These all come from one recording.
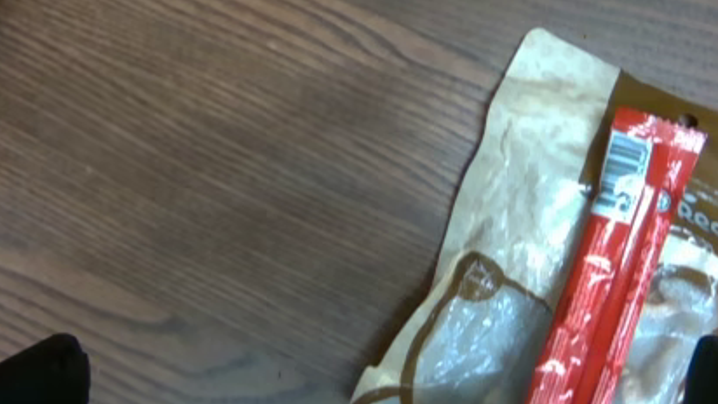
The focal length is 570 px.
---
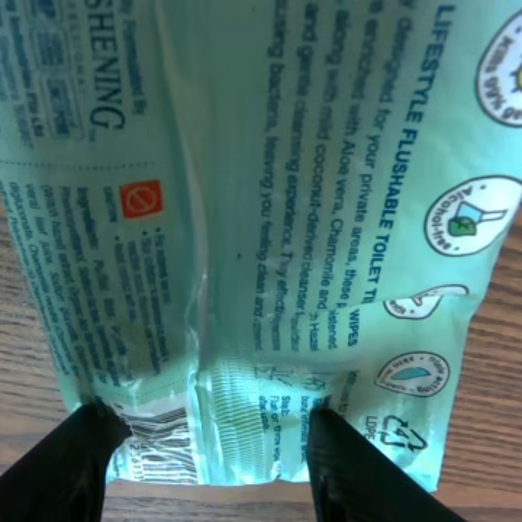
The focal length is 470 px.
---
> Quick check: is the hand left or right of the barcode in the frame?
Right
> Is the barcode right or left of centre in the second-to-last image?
Right
